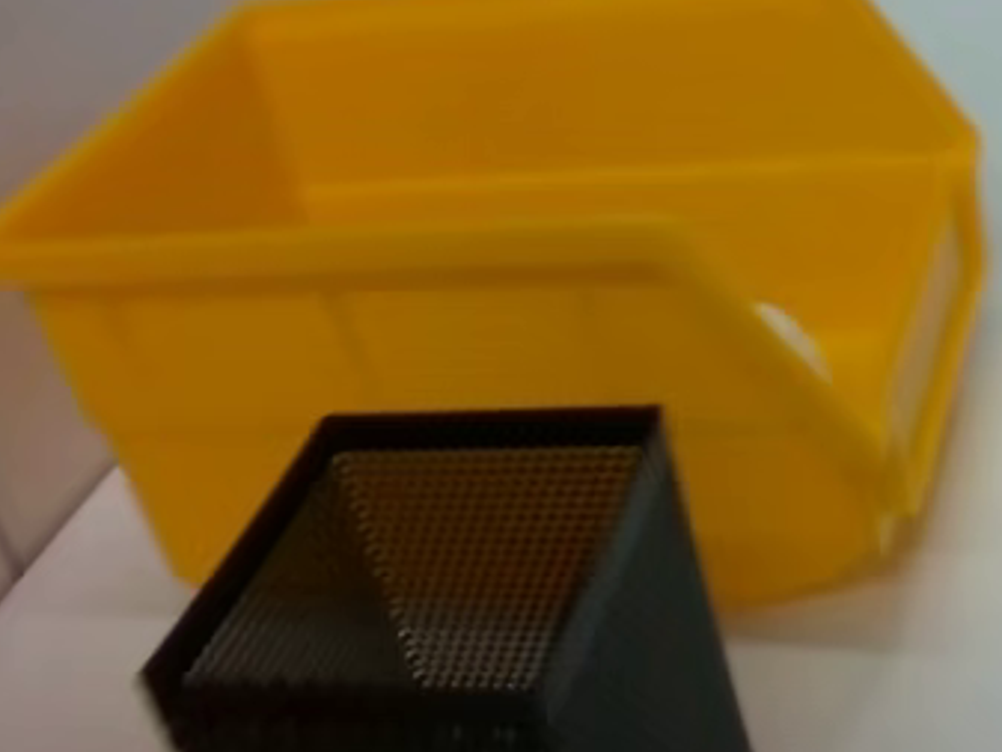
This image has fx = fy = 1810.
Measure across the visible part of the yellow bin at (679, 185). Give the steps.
Actual size ≈ 23.7 cm
Edge pixels: (54, 346), (983, 255)
Size in the image = √((983 − 54)² + (346 − 255)²) = 933 px
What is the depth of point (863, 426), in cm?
38.4
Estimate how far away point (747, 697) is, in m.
0.413
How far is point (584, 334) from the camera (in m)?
0.392
